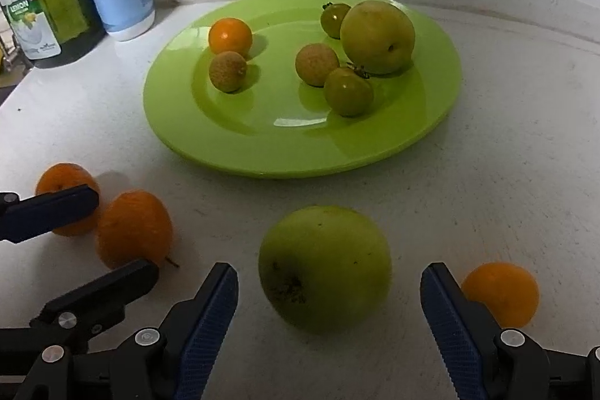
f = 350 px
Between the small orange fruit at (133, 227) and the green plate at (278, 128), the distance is 4.0 inches.
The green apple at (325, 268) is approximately 1.9 inches in width.
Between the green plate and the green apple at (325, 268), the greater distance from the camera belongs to the green plate.
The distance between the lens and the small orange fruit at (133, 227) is 5.2 inches.
